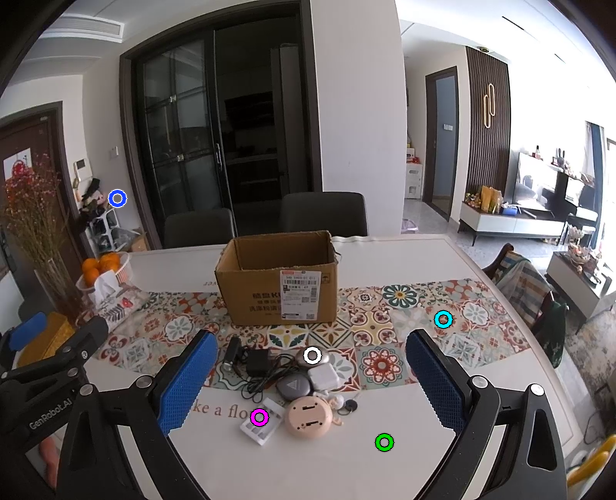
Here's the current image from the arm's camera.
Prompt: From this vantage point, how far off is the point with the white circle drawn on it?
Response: Approximately 16.0 inches.

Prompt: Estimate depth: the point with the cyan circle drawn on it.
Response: Around 18.9 inches.

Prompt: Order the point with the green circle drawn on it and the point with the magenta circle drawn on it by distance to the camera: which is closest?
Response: That's the point with the green circle drawn on it.

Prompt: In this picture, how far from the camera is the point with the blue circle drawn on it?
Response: It's about 61.0 inches away.

